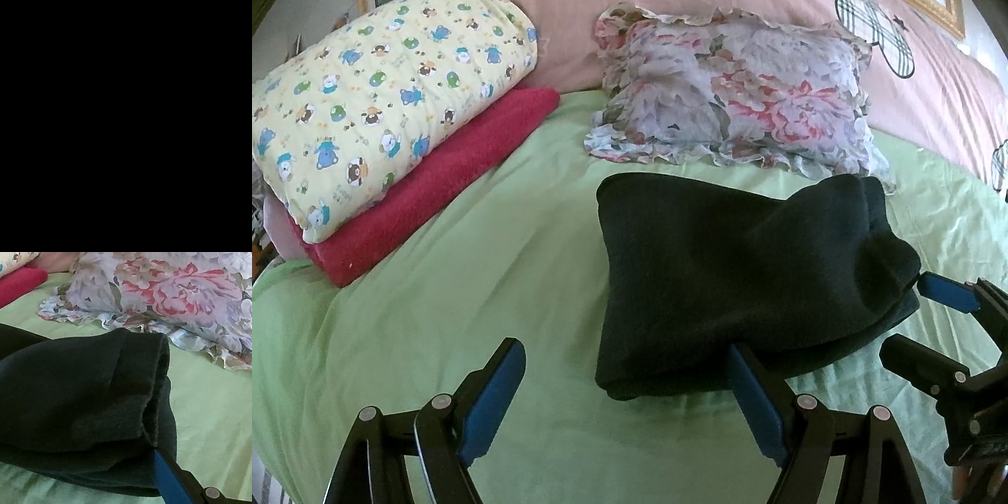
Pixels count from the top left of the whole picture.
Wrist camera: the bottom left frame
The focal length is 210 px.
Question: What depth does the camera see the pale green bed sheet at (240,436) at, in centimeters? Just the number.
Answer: 20

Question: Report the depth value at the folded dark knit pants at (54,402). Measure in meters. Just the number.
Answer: 0.14

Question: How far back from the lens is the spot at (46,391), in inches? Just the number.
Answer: 6

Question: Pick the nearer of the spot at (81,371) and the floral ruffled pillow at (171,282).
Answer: spot at (81,371)

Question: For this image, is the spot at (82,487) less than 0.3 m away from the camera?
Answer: Yes

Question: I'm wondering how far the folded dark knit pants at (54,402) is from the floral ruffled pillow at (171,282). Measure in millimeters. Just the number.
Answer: 268

